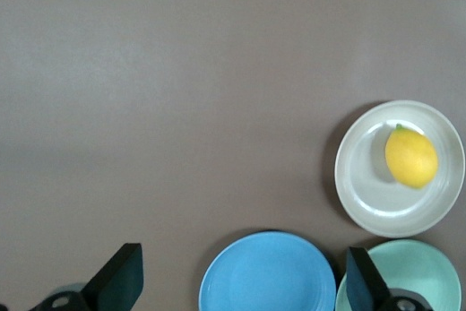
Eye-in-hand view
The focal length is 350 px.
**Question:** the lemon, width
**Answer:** 0.074 m

